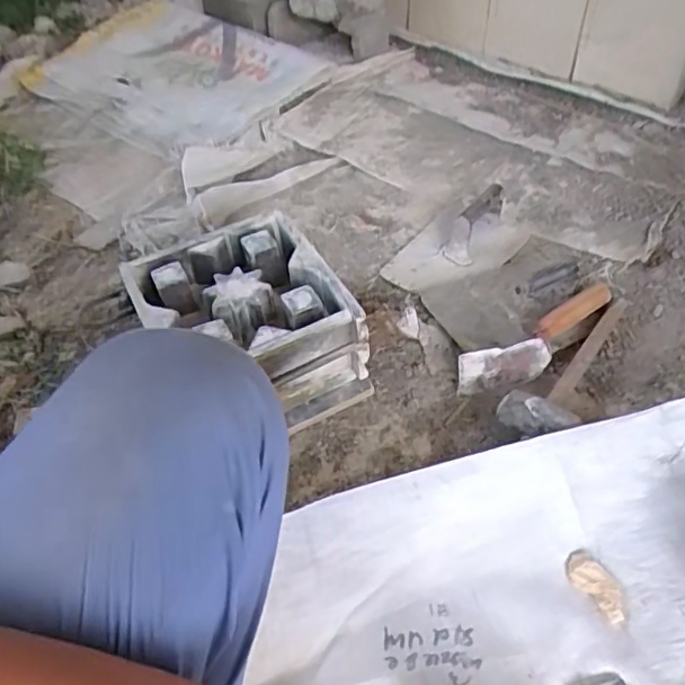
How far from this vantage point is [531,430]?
73.4 centimetres

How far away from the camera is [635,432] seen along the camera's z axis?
0.735 m

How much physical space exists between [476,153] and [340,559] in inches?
33.32

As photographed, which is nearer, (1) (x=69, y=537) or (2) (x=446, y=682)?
(1) (x=69, y=537)

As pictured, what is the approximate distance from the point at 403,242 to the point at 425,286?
0.399 ft

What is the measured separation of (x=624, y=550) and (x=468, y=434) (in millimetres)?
209

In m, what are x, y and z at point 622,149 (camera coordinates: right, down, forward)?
(0.527, -0.364, 1.228)

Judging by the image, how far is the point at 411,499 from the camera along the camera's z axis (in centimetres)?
68.9

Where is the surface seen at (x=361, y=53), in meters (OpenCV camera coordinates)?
(0.043, -0.662, 1.494)

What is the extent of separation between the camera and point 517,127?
51.63 inches

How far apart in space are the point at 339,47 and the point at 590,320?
1.046 m

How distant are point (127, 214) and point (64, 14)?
0.700 meters

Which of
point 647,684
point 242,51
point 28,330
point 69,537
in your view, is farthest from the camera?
point 242,51

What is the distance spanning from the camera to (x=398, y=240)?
1054 mm

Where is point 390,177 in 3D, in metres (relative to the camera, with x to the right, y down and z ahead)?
(0.087, -0.301, 1.190)

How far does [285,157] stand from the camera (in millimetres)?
1213

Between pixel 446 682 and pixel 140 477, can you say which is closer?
pixel 140 477

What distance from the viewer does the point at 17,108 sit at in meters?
1.275

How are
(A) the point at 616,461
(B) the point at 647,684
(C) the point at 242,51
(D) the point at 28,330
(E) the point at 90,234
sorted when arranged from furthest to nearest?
(C) the point at 242,51
(E) the point at 90,234
(D) the point at 28,330
(A) the point at 616,461
(B) the point at 647,684

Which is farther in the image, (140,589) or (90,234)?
(90,234)

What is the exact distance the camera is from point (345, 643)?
2.097ft

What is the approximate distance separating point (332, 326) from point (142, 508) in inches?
17.47

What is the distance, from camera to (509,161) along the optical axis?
1200 mm
